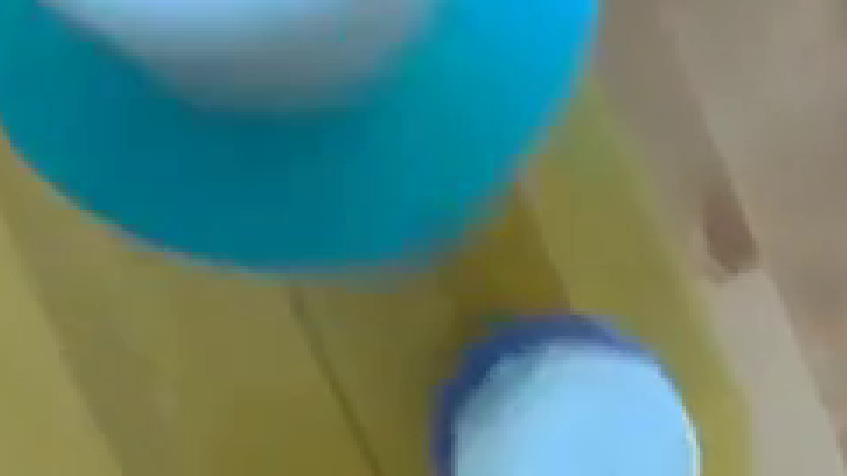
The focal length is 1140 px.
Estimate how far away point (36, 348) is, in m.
0.22
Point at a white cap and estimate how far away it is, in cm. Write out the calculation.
Position in the image: (572, 428)
Edge pixels: (453, 469), (698, 469)
Apparent size = 698 - 453 = 245 px
Actual size ≈ 2.7 cm
Distance from the camera = focal length * actual size / apparent size = 1140 * 2.7 / 245 = 12.6 cm
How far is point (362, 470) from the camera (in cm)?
22.3
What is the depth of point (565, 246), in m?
0.22
